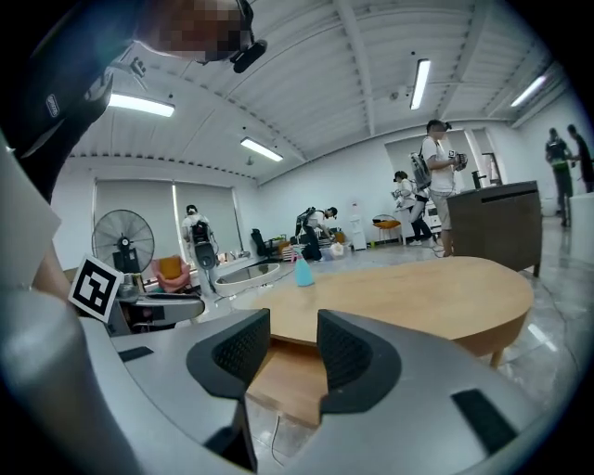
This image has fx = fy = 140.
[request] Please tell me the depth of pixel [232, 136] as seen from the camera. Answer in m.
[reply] 2.20
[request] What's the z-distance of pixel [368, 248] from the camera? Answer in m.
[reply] 3.02
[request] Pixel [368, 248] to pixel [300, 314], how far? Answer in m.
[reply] 3.13
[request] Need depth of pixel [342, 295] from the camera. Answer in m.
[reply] 0.46
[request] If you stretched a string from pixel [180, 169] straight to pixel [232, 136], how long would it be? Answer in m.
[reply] 1.42
